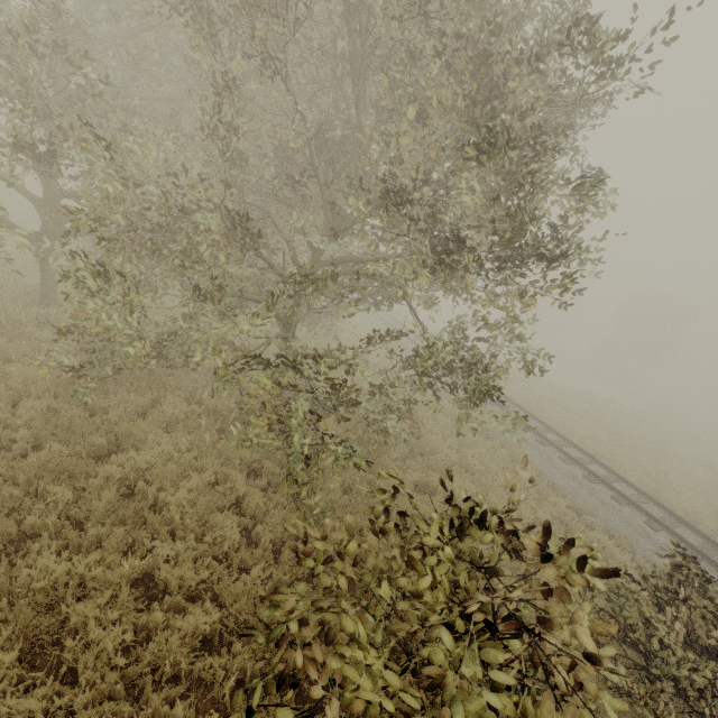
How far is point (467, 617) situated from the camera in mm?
2422

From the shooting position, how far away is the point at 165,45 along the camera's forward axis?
31.8 ft

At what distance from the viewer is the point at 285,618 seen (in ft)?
9.18

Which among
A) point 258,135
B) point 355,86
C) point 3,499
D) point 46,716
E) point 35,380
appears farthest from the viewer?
point 258,135

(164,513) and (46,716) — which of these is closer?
(46,716)

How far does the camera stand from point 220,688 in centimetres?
416

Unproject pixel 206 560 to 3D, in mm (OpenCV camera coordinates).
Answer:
(-2220, 2941, 5242)

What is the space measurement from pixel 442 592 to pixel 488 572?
1.71 feet

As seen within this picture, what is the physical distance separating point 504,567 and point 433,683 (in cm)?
596

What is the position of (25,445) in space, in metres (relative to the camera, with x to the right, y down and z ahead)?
(-5.76, 1.50, 6.20)

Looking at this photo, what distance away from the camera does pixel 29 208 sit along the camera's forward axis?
64.6 feet

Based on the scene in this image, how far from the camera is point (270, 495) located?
7020 mm

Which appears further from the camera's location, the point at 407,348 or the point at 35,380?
the point at 407,348

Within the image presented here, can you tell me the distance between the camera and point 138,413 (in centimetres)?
816

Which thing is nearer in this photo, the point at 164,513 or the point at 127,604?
the point at 127,604

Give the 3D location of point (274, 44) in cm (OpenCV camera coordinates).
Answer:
(-173, -641, 731)

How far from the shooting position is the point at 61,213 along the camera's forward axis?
9.55m

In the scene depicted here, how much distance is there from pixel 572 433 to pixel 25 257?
23878mm

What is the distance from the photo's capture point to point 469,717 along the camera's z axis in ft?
7.86

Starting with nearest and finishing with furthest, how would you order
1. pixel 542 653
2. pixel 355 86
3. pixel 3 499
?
pixel 542 653 < pixel 3 499 < pixel 355 86

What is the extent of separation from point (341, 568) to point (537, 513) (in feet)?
28.7

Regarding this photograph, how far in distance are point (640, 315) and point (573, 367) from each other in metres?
9.42
